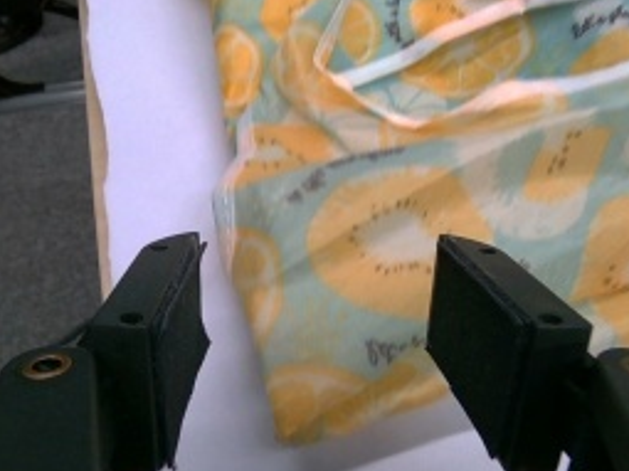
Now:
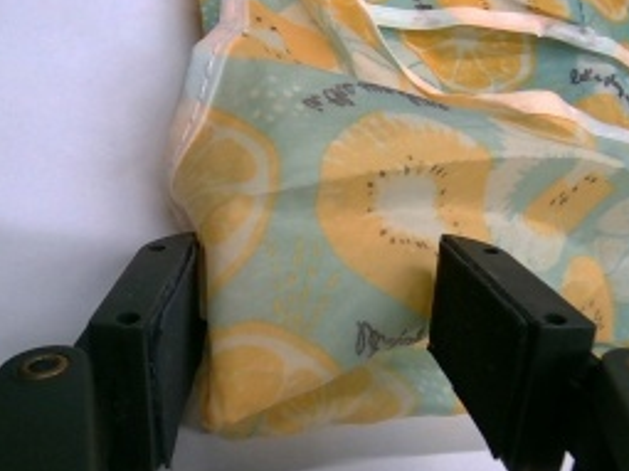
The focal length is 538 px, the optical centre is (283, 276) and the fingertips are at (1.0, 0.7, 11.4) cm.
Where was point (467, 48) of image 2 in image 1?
[465, 54]
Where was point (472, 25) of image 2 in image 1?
[456, 37]
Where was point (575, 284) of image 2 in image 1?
[611, 229]
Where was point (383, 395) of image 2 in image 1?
[430, 381]
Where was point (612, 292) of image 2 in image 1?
out of view
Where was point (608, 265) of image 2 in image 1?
out of view
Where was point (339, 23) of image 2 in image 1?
[324, 110]
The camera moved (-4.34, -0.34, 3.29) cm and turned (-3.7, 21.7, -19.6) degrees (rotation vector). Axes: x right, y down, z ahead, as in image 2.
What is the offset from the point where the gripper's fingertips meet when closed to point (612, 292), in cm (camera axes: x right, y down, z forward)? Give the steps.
Match in image 1: out of view, so can't triangulate
Depth by eye ≈ 16.2 cm
Right of the camera = (x - centre x) × depth / focal length = (612 - 283) × 16.2 / 538 = 9.9 cm
Down from the camera = (y - centre y) × depth / focal length = (292 - 276) × 16.2 / 538 = 0.5 cm
Offset = (right, down, depth) - fingertips = (9.9, 0.5, 16.2) - (1.0, 0.7, 11.4) = (8.9, -0.2, 4.8) cm
Between the fingers? no
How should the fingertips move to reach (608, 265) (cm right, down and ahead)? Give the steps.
Match in image 1: out of view, so can't triangulate
Depth by eye ≈ 16.1 cm
Right of the camera = (x - centre x) × depth / focal length = (608 - 283) × 16.1 / 538 = 9.7 cm
Down from the camera = (y - centre y) × depth / focal length = (265 - 276) × 16.1 / 538 = -0.3 cm
Offset = (right, down, depth) - fingertips = (9.7, -0.3, 16.1) - (1.0, 0.7, 11.4) = (8.7, -1.0, 4.7) cm
Between the fingers? no
